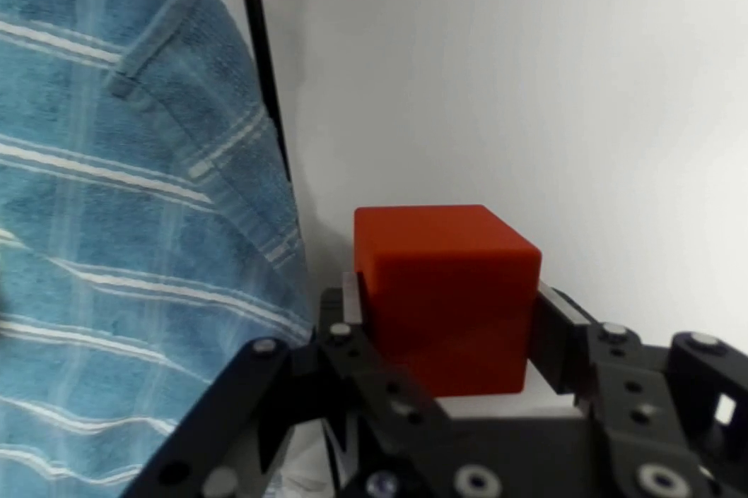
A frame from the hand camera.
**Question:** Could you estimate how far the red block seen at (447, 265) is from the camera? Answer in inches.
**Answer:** It's 5.4 in away.

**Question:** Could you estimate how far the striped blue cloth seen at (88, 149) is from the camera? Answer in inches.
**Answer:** It's 9.5 in away.

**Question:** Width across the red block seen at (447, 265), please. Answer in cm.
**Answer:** Around 5.0 cm, I'd say.

